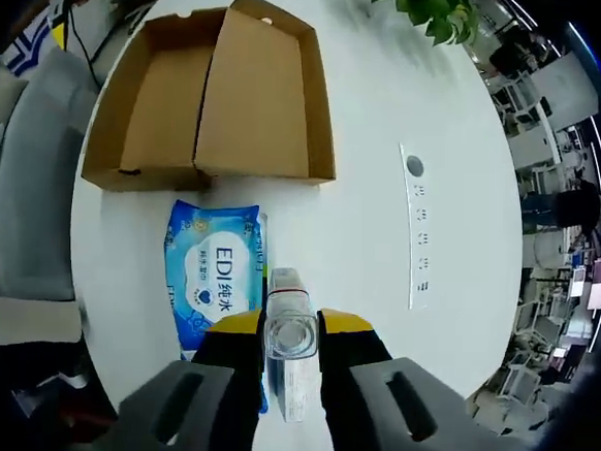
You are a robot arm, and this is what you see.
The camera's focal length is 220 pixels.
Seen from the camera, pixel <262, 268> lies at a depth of 24.0 centimetres.
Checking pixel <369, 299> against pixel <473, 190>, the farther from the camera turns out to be pixel <473, 190>.
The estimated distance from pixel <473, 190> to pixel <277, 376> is 53.4 centimetres.
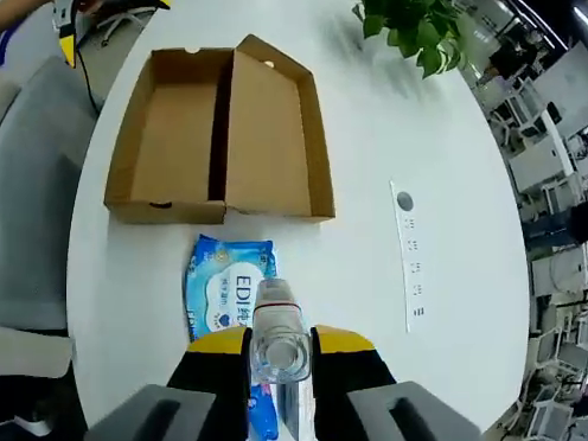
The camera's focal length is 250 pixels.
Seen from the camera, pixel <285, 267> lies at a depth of 36.0 centimetres.
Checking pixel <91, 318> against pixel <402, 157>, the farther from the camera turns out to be pixel <402, 157>.
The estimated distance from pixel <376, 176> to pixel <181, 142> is 35.4 centimetres.
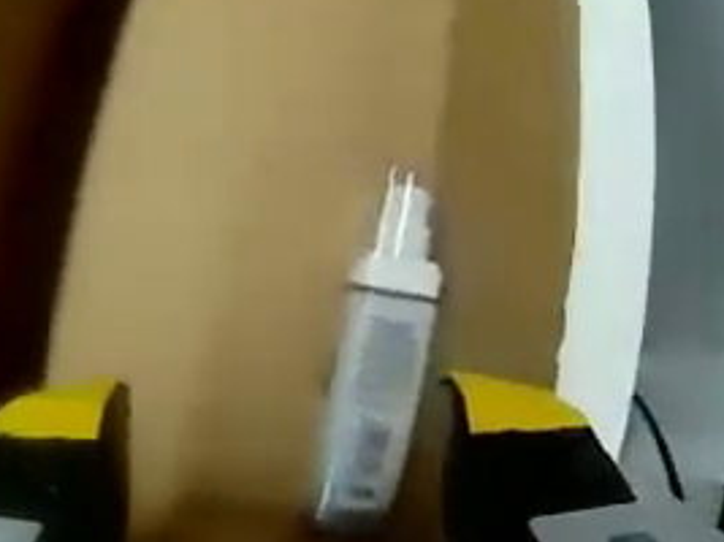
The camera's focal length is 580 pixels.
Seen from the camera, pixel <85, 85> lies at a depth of 17.5 centimetres.
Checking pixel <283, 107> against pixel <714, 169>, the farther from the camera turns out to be pixel <714, 169>.
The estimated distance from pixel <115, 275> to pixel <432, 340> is 10.6 centimetres.
